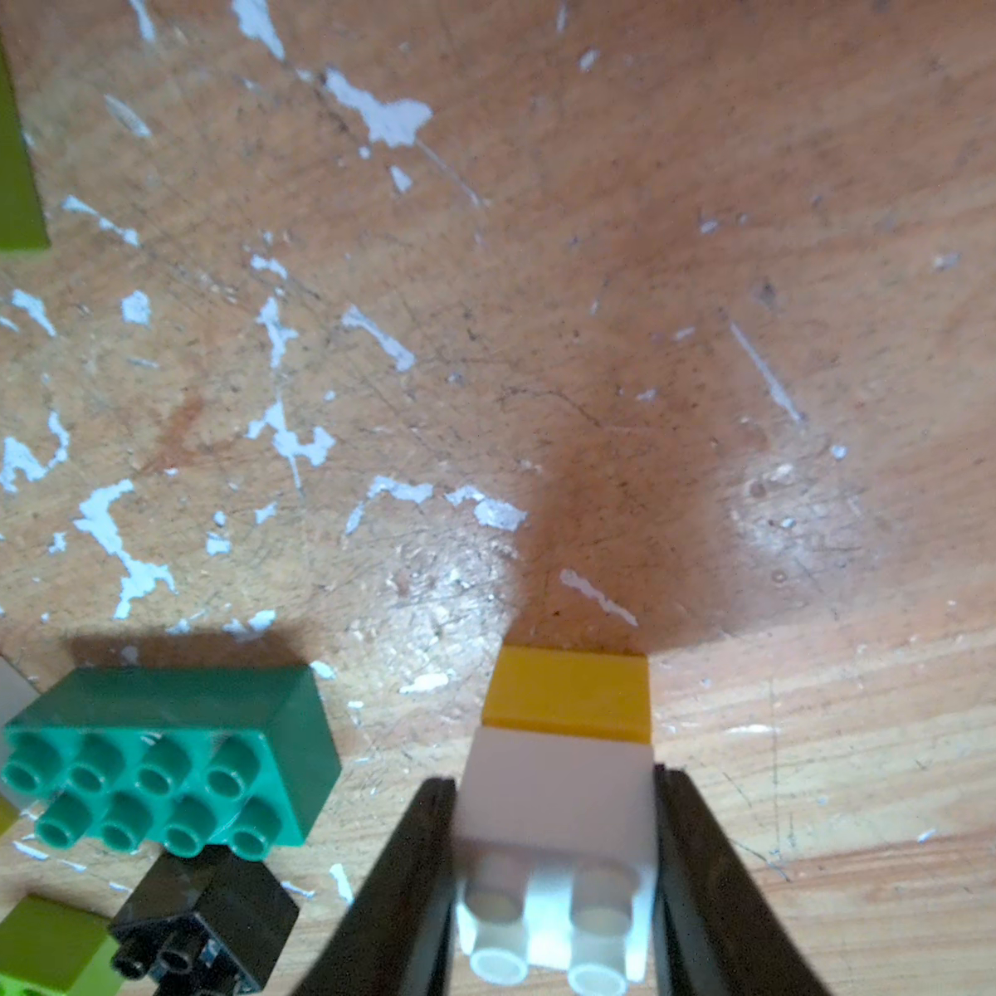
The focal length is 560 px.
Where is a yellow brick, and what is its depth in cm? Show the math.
Pixel: (568, 694)
Endpoints: (490, 682), (650, 701)
Span in the image = sqrt((650 - 490)**2 + (701 - 682)**2) = 161 px
Actual span ~ 3.1 cm
Depth = focal length * actual span / span in the image = 560 * 3.1 / 161 = 10.8 cm
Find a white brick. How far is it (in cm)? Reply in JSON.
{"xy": [554, 811], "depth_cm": 8.5}
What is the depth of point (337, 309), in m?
0.10
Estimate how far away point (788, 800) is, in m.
0.13
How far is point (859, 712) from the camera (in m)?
0.12
